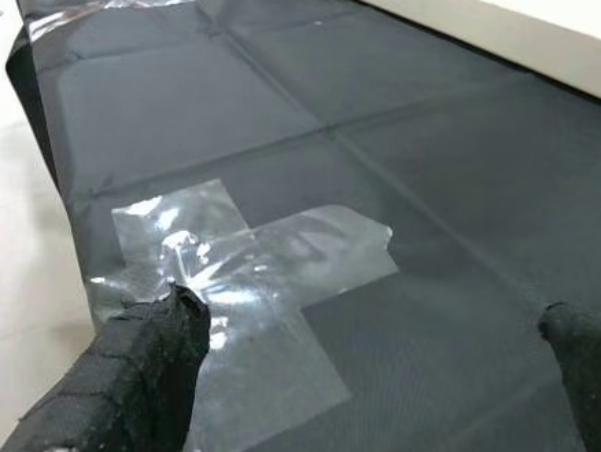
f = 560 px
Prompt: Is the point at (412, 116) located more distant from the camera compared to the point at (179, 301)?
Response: yep

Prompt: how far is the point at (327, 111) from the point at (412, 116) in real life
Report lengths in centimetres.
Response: 5.3 cm

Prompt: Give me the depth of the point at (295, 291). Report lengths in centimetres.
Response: 22.7 cm

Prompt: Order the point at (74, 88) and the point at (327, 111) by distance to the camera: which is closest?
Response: the point at (327, 111)

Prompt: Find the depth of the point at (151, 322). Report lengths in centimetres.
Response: 8.7 cm

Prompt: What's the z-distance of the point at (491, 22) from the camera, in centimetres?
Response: 40.7 cm

